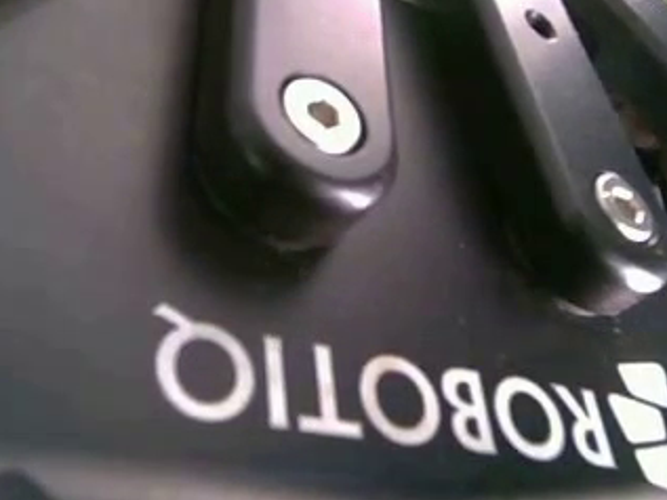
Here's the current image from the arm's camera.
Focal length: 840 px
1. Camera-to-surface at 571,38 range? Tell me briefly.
Roughly 104mm from the viewpoint.
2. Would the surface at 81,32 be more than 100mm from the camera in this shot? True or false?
False
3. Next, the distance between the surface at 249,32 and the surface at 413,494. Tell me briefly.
Around 42mm.
